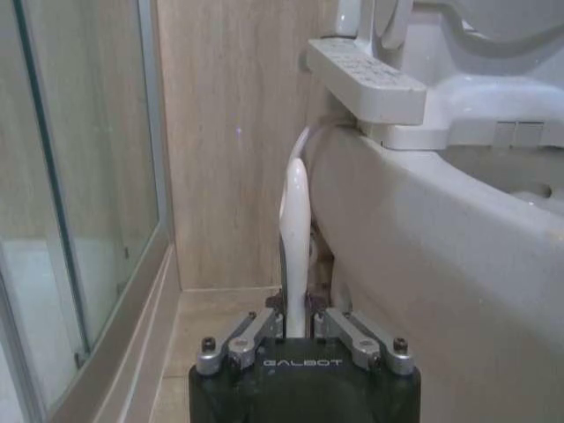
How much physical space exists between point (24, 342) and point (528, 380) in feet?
1.595

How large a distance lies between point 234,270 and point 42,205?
442 millimetres

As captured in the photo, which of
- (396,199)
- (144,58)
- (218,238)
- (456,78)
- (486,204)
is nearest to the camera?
(486,204)

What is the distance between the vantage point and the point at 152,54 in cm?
60.6

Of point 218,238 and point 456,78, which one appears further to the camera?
point 218,238

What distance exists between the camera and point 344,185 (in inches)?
17.55

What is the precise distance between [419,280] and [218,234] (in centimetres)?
51.0

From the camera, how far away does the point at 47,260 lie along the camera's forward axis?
1.168 ft

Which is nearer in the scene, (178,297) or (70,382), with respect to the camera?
(70,382)

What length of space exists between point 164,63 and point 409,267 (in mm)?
577

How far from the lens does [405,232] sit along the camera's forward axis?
0.319 meters

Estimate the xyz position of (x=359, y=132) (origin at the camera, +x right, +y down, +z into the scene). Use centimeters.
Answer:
(11.7, -9.5, 42.8)

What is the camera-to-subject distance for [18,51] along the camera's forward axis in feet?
0.990

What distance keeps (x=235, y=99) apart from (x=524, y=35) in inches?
20.54

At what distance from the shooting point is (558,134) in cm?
42.5

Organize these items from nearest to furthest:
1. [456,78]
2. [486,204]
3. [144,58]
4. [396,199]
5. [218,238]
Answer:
[486,204], [396,199], [456,78], [144,58], [218,238]

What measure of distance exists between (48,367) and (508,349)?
48.5cm

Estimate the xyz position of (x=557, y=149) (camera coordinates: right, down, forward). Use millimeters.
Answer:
(432, -79, 437)

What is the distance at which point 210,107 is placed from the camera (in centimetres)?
64.8

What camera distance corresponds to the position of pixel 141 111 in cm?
60.4

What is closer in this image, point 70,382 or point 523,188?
point 70,382

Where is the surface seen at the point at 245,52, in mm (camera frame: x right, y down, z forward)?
(-80, -274, 633)

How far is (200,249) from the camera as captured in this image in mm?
717
